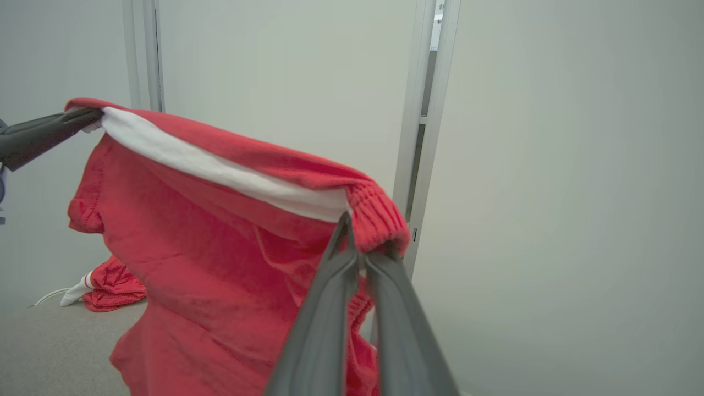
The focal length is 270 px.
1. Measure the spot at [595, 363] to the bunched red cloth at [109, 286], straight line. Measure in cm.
94.2 centimetres
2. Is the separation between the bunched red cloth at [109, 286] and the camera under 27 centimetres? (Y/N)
N
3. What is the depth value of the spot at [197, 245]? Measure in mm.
193 millimetres
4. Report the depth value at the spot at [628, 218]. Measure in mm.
451 millimetres
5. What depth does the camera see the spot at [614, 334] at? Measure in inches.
19.3 inches
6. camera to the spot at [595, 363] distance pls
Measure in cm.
51.1 centimetres
